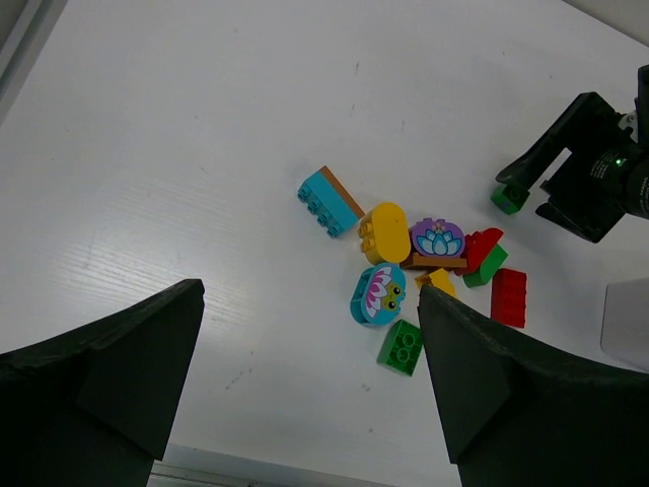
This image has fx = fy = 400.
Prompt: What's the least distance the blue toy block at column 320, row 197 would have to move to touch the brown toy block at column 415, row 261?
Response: 0.06 metres

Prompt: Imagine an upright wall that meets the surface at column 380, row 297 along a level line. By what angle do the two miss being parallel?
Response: 89 degrees

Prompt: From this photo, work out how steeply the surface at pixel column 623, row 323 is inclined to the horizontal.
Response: 88 degrees

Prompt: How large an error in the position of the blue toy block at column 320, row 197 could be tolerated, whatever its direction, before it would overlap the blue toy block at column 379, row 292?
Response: 0.04 metres

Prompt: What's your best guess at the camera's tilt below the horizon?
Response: 70 degrees

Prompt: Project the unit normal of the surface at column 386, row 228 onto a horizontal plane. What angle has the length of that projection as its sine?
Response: 1 degree

